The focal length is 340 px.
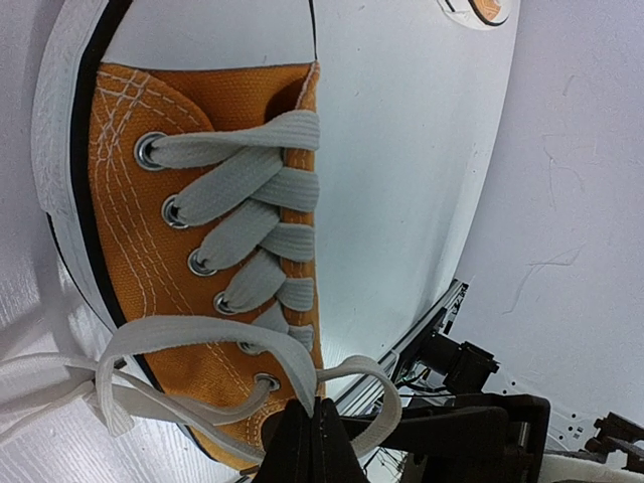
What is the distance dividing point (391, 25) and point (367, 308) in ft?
0.81

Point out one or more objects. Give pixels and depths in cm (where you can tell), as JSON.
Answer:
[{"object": "white lace", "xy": [201, 337]}, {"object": "eyelets", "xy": [148, 151], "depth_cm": 7.0}, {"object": "desk", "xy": [403, 171], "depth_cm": 26.9}, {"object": "sole", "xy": [52, 141], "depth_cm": 6.0}]

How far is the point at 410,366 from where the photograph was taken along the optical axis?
1.709 feet

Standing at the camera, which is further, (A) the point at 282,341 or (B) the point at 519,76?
(B) the point at 519,76

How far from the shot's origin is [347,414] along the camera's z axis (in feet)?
1.30

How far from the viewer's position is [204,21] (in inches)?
2.42

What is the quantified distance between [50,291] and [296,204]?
3.49 inches

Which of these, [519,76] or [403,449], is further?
[519,76]

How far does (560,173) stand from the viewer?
499 mm

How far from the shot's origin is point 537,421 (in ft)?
0.35

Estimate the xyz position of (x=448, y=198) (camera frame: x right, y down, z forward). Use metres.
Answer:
(0.169, -0.046, 0.406)

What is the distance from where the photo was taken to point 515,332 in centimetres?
61.1

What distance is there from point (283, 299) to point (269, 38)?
0.235ft

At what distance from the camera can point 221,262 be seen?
0.09 m

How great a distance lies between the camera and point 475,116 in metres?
0.39

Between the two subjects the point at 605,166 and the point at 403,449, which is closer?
the point at 403,449

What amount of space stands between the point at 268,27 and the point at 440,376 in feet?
2.01

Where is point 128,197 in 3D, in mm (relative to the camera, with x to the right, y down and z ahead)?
(-44, -9, 73)
